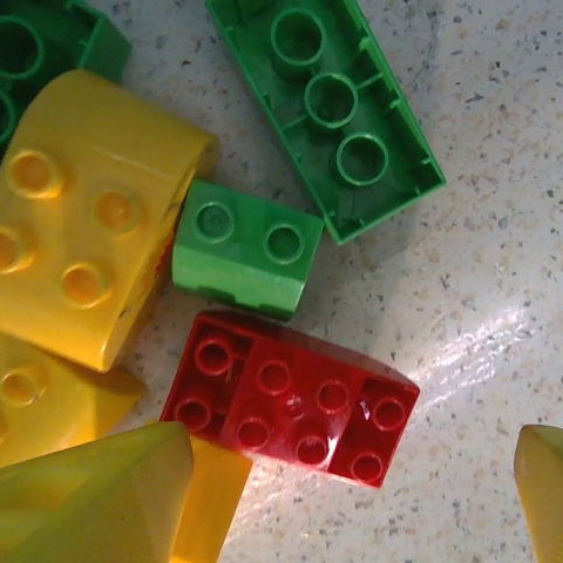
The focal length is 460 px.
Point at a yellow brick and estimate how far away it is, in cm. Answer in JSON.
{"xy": [73, 233], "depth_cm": 9.1}
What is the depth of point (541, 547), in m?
0.082
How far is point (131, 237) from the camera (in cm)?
9.2
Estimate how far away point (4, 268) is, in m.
0.088
